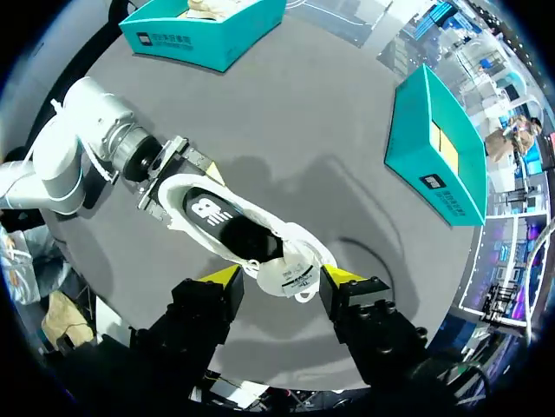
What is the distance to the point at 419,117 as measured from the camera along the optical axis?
271mm

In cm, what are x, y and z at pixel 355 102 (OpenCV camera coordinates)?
(17.6, -23.3, 36.8)

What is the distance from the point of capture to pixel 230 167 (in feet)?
1.02

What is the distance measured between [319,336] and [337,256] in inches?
7.39

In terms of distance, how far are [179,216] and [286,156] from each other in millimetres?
209

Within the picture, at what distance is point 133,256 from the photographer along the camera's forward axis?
0.861 feet

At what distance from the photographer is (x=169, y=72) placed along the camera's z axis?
30.0cm

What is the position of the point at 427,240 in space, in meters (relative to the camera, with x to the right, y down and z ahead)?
(0.401, 0.109, 0.376)

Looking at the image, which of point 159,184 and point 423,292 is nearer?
point 159,184

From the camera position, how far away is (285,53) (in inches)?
13.82

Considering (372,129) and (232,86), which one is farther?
(372,129)

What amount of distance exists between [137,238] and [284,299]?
30.6cm

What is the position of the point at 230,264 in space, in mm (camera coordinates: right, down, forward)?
(-88, 111, 296)

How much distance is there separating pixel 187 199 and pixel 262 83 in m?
0.28

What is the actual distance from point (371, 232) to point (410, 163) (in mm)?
168

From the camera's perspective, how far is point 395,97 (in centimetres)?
39.8

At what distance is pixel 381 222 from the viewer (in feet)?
1.15

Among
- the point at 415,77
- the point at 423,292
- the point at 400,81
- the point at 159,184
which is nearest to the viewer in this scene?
the point at 159,184

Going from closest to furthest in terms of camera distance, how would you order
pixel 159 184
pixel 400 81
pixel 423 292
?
pixel 159 184, pixel 423 292, pixel 400 81

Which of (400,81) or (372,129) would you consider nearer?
(372,129)

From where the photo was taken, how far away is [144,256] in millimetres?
268

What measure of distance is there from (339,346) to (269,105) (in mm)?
553

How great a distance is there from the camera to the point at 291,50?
1.164ft
